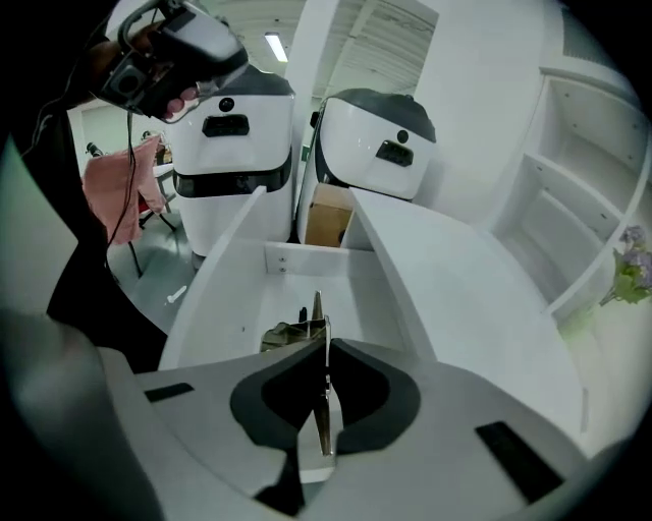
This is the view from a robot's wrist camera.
What depth does the camera see the open white drawer at [229, 281] at? Tell me briefly. 14.2 centimetres, roughly.
Tell me the distance between the camera and pixel [275, 320]. Tell me briefly. Approximately 26.4 centimetres.
How far is pixel [227, 165] from me, looking through this camera? Tell me briefly. 45.7 centimetres or so.
depth of pixel [363, 295]
Tell me briefly. 34.0 centimetres, roughly.
What's the depth to pixel [441, 348]? Tell me briefly. Maybe 7.9 centimetres.
Work out how far pixel [420, 348] is from the camera's viewpoint. Tell me briefly. 8.3 centimetres, roughly.
Does the camera see pixel [320, 138] from a shorter distance than pixel [389, 347]? Write 1 for yes and 0 for no. 0
The open white drawer at [229, 281] from pixel [441, 348], distance? Tell me briefly. About 19.2 centimetres.
